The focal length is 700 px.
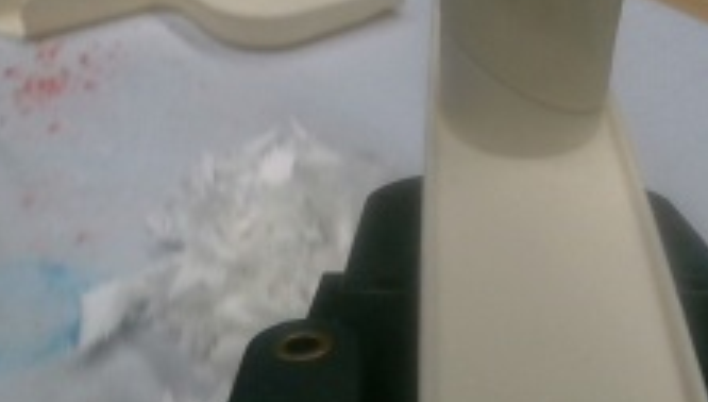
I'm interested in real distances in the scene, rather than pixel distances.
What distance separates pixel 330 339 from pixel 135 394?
0.485ft

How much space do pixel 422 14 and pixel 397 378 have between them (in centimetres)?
33.7

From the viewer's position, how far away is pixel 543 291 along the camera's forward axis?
0.256 feet

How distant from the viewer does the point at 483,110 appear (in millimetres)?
93

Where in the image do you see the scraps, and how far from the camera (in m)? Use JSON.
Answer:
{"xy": [243, 231], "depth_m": 0.253}

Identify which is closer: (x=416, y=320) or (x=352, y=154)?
(x=416, y=320)

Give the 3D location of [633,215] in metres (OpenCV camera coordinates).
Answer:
(0.036, 0.002, 0.085)

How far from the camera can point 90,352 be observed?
21.6 cm

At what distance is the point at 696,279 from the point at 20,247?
0.743 feet

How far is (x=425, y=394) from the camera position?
7.1 cm

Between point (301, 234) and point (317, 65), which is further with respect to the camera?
point (317, 65)

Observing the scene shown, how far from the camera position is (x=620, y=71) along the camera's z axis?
351 mm

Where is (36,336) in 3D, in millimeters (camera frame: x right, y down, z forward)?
(-93, 41, 220)

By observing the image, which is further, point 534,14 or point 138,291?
point 138,291

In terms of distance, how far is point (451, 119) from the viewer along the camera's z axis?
9.7 cm

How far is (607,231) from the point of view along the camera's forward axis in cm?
8.3

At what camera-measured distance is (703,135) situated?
1.017ft

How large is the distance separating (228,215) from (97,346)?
2.54 inches
